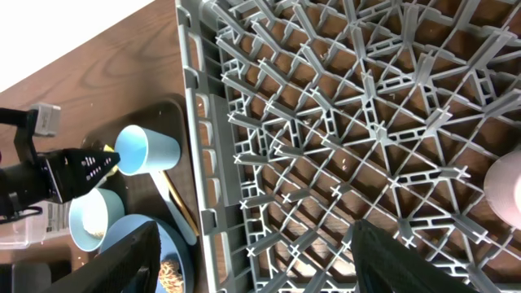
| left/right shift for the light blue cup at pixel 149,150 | 0.163 m to the left |
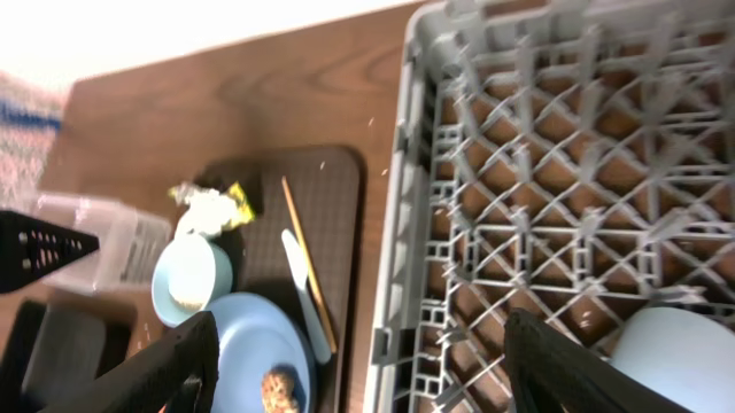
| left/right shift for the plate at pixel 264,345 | 0.127 m to the left |
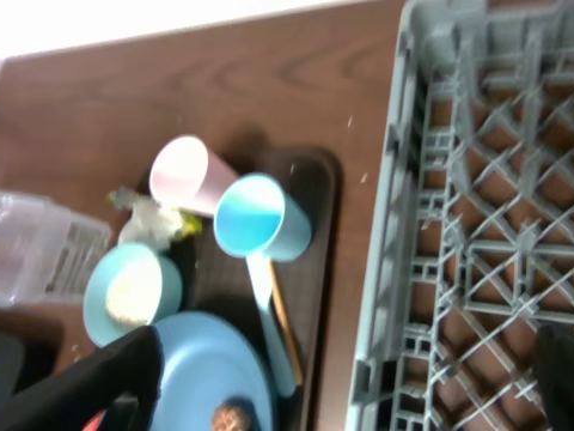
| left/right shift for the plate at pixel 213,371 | 0.145 m to the left |
